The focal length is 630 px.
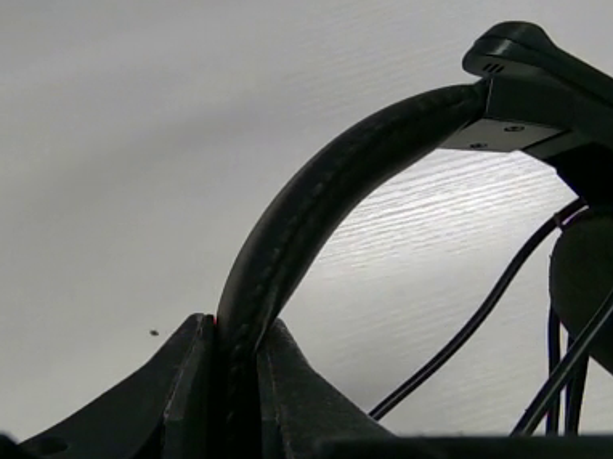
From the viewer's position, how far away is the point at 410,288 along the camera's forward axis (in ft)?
1.21

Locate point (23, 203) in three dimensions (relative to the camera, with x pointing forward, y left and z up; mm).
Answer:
(379, 176, 17)

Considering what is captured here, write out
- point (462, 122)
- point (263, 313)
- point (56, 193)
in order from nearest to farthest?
point (263, 313)
point (462, 122)
point (56, 193)

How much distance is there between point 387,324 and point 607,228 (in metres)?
0.21

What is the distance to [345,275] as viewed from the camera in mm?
371

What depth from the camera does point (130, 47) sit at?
409mm

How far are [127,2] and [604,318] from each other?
36.8 centimetres

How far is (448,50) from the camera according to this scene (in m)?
0.41

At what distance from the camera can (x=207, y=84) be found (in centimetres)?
40.3

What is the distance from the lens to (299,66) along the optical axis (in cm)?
40.8

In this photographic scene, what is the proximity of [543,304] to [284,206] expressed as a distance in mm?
279

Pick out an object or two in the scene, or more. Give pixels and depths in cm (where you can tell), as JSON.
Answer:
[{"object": "thin black cable", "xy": [470, 321]}, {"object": "padded headband", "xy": [334, 178], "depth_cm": 13.4}]

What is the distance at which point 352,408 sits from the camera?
8.9cm

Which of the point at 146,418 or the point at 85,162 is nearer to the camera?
the point at 146,418

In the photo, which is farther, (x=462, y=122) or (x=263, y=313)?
(x=462, y=122)

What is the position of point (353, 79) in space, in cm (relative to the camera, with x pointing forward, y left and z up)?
(40.6, -2.9, 9.5)

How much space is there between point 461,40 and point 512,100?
27.8cm

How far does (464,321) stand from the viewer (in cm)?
36.5
